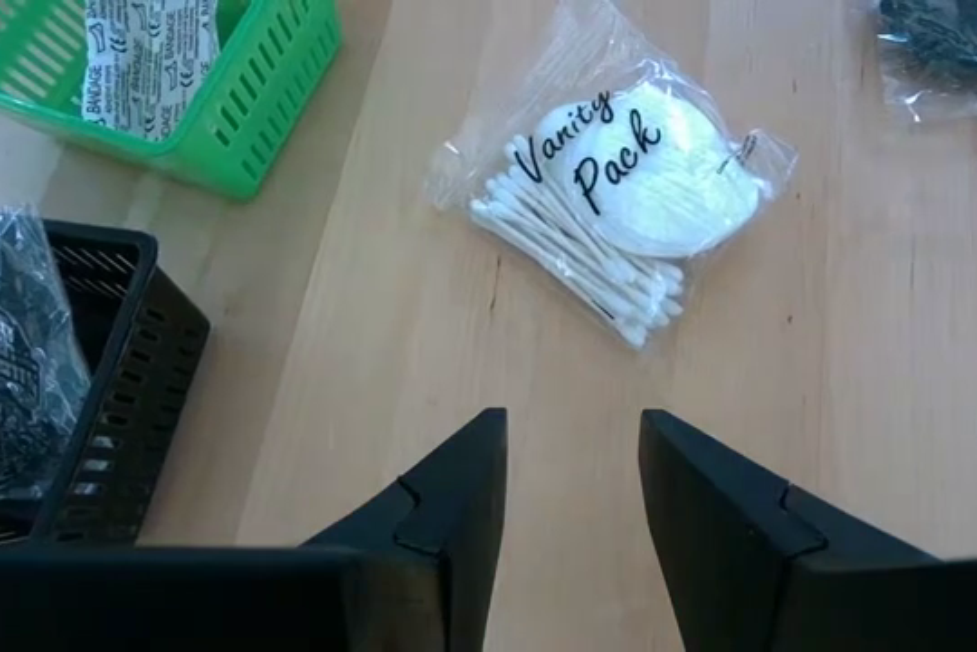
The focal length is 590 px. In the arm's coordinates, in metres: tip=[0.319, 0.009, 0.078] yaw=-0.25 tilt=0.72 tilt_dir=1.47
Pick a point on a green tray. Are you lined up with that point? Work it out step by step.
Green tray: pixel (8, 42)
Spot straight below the gripper: (584, 485)
Error right in the picture: about -0.242 m
Error up in the picture: about 0.187 m
Picture right, in the arm's axes = (cos(yaw), sin(yaw)) = (cos(-0.25), sin(-0.25)) = (0.969, -0.247)
Picture up, in the arm's axes = (-sin(yaw), cos(yaw)) = (0.247, 0.969)
Move = error right * picture right + error up * picture up = -0.242 * (0.969, -0.247) + 0.187 * (0.247, 0.969) = (-0.188, 0.241) m
New position = tip + move = (0.319, 0.009) + (-0.188, 0.241) = (0.131, 0.250) m
Length of the move = sqrt((-0.188)^2 + 0.241^2) = 0.306 m
Lined up (within 0.02 m)? 0.306 >= 0.02, so no
